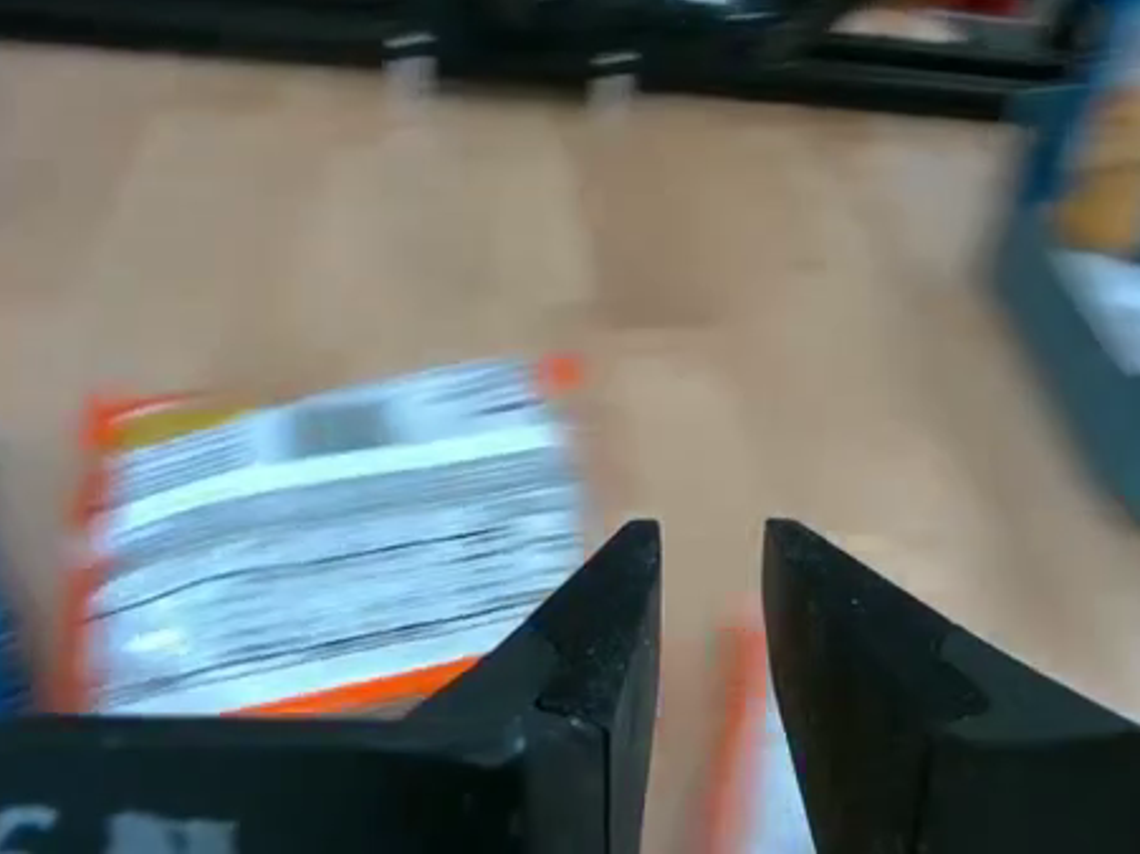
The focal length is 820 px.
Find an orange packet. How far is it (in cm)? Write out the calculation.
Position in the image: (332, 539)
Edges: (88, 607), (579, 499)
Apparent span = √((579 - 88)² + (607 - 499)²) = 503 px
Real span ≈ 11.9 cm
Distance from the camera = focal length · real span / apparent span = 820 · 11.9 / 503 = 19.4 cm
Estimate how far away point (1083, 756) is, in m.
0.04
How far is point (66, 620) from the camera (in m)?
0.20
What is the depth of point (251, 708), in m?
0.17
